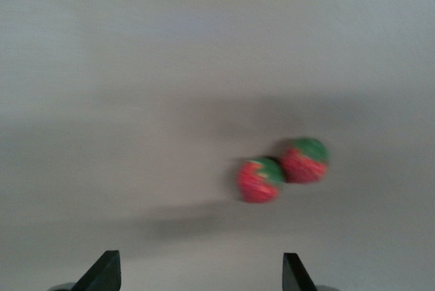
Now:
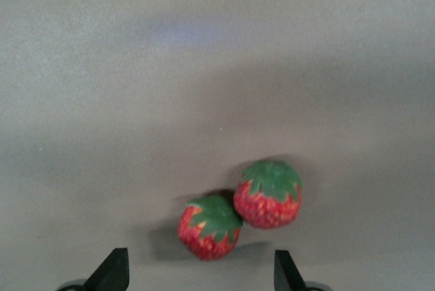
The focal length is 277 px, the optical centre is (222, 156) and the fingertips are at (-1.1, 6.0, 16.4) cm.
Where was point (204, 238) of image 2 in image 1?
[265, 184]
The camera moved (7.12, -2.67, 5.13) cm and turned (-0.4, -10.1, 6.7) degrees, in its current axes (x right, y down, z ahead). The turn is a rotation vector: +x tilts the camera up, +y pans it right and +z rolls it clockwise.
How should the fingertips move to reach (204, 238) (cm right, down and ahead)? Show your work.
Same point in image 1: (265, 184)
Lens distortion: small
With the camera's turn undone = (265, 184) rotated by (0.4, 10.1, -6.7) degrees = (320, 175)
Parallax in x = 320 - 204 = 116 px
Pixels from centre = 320 - 222 = 98 px
Depth = (focal length * move right - pixels from centre * move ahead) / parallax = (277 * 7.12 - 98 * 5.13) / 116 = (1972.24 - 502.74) / 116 = 1469.5 / 116 = 12.7 cm
Right of the camera = (x - centre x) * depth / focal length = (204 - 222) * 12.7 / 277 = -0.8 cm
Down from the camera = (y - centre y) * depth / focal length = (238 - 156) * 12.7 / 277 = 3.8 cm
From the fingertips = (right, down, depth) - fingertips = (-0.8, 3.8, 12.7) - (-1.1, 6.0, 16.4) = (0.3, -2.2, -3.7) cm
Between the fingers? no
